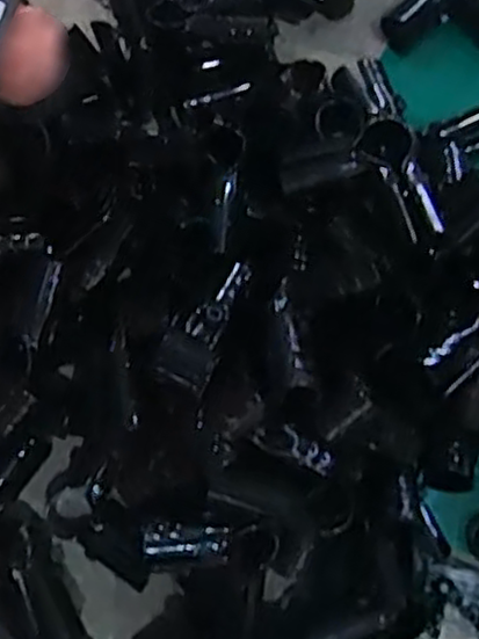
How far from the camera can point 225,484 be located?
480 millimetres

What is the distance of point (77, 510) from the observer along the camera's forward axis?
573 millimetres

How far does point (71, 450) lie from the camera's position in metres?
0.573

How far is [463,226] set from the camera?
1.545ft

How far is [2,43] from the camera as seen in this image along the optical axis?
532 mm

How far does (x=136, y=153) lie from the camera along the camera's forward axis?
0.501 meters

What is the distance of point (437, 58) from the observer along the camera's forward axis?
1.987 ft

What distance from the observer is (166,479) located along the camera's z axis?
0.490 metres

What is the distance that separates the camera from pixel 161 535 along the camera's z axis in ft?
1.592
